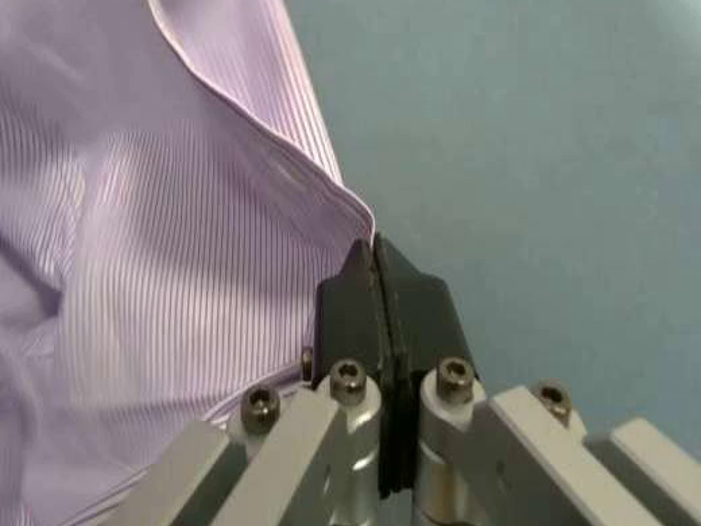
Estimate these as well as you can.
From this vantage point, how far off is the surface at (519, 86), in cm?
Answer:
Approximately 42.2cm.
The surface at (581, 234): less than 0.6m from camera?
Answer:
Yes.
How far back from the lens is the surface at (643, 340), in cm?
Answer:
Approximately 42.0cm.
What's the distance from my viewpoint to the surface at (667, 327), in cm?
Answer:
Approximately 41.0cm.
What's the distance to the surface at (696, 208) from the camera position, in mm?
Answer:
Approximately 387mm.
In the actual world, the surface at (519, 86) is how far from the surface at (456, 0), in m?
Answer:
Approximately 0.087m.
